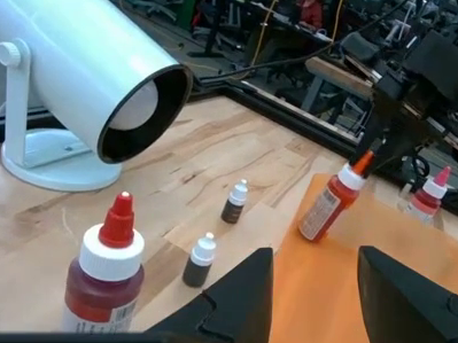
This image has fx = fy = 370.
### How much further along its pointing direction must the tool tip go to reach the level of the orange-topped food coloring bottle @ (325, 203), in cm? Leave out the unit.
27.9

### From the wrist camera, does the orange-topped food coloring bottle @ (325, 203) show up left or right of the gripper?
right

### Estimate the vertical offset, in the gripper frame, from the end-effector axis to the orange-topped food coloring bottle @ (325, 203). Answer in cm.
down: 8.4

